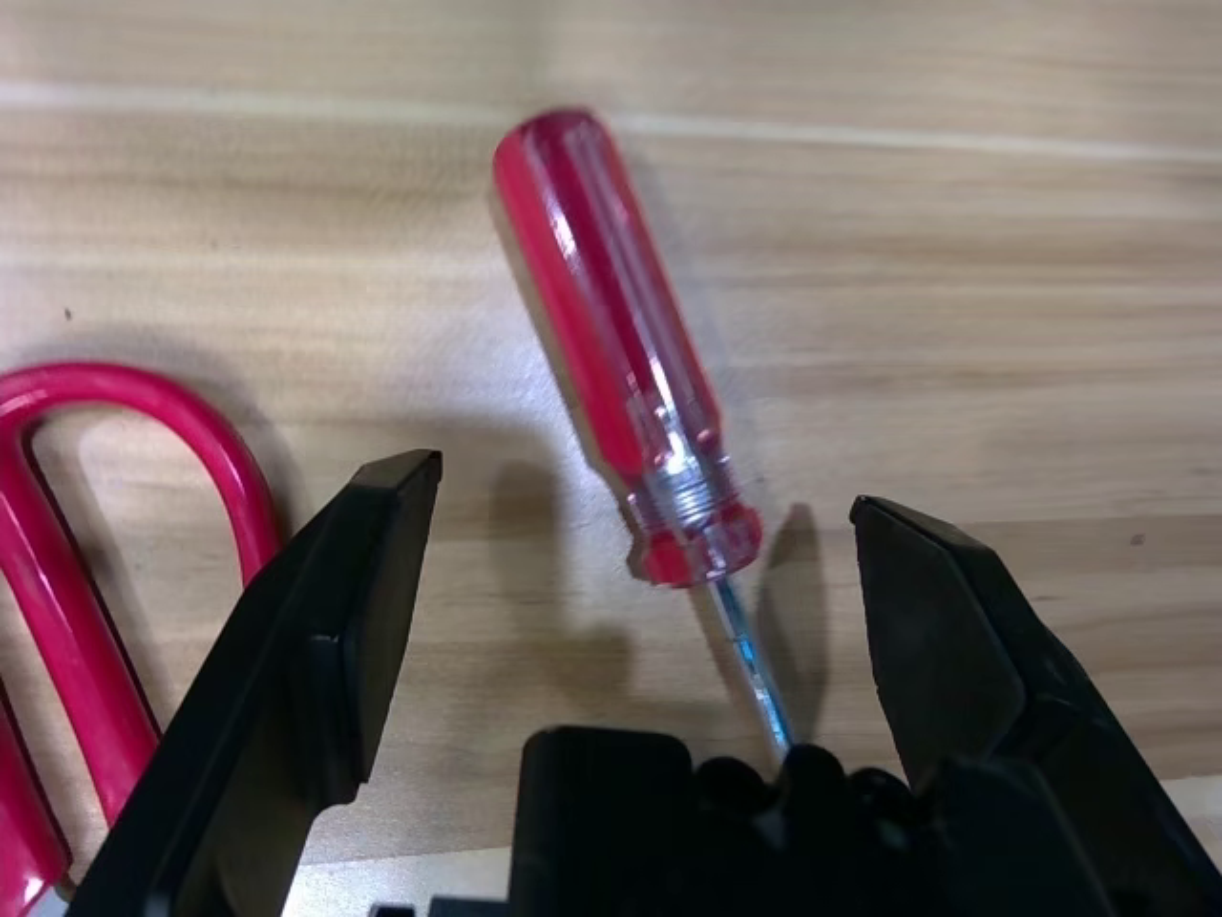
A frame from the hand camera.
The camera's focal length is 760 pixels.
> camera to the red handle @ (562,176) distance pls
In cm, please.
approximately 12.4 cm
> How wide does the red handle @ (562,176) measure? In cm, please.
approximately 2.1 cm
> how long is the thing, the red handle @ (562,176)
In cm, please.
approximately 8.3 cm
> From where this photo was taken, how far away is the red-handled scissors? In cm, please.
approximately 12.4 cm
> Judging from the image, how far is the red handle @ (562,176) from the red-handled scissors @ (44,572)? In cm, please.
approximately 10.8 cm
